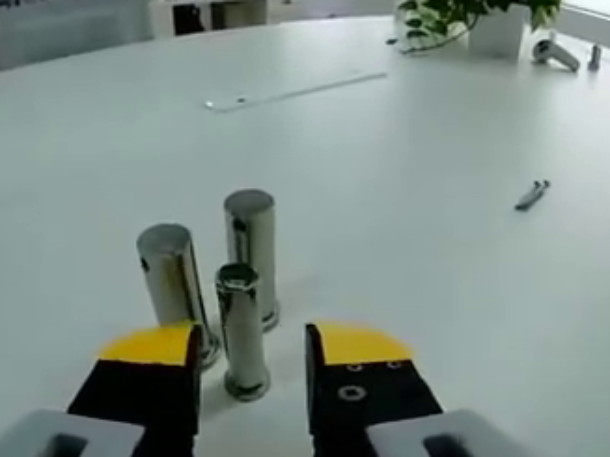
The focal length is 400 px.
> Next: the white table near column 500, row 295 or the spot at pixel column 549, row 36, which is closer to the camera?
The white table near column 500, row 295
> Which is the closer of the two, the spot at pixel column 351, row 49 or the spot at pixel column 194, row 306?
The spot at pixel column 194, row 306
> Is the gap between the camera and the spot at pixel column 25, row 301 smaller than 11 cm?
Nope
